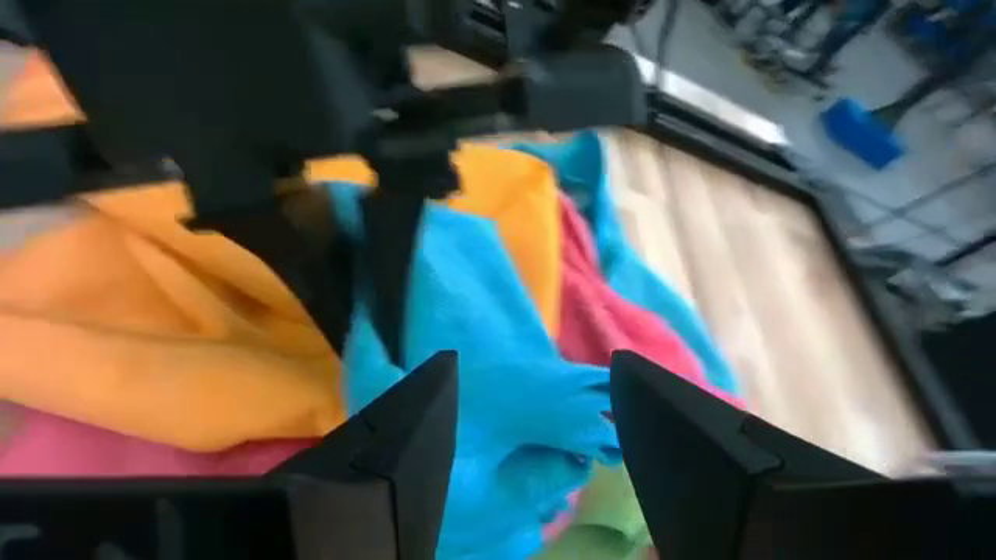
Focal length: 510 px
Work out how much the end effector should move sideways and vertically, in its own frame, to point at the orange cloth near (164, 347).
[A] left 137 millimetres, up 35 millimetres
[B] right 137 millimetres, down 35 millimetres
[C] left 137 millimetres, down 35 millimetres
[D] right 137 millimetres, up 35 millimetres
C
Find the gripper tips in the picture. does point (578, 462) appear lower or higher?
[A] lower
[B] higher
A
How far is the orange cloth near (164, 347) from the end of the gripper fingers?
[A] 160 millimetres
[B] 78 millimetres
A
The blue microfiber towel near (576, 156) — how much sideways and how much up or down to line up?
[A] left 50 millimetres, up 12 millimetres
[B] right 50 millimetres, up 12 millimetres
B
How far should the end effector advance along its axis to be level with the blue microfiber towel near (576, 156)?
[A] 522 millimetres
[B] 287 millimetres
B
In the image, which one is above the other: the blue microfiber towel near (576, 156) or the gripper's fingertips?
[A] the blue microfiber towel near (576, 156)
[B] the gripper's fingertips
A
